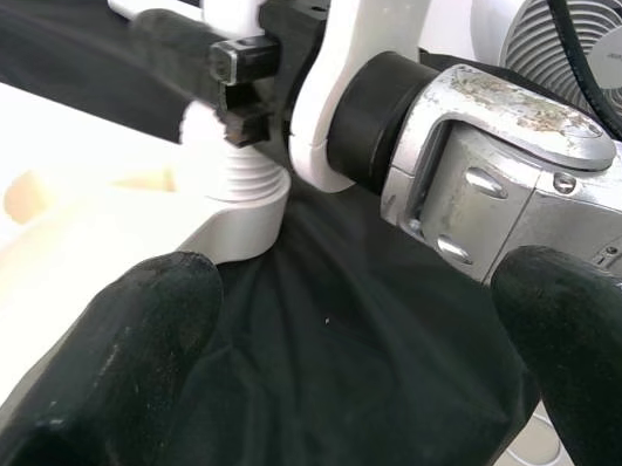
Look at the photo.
<question>How do pixel (223, 228) and pixel (614, 33) compare, which is closer to the camera?</question>
<answer>Pixel (223, 228).</answer>
<question>How do pixel (620, 91) and pixel (279, 249) compare, which is closer to the camera?</question>
<answer>Pixel (279, 249).</answer>
<question>How do pixel (595, 378) and pixel (203, 166) compare, which is closer to the camera?</question>
<answer>Pixel (595, 378).</answer>
<question>How far from the camera would you say pixel (251, 184) is?</question>
<answer>Roughly 20.4 centimetres.</answer>
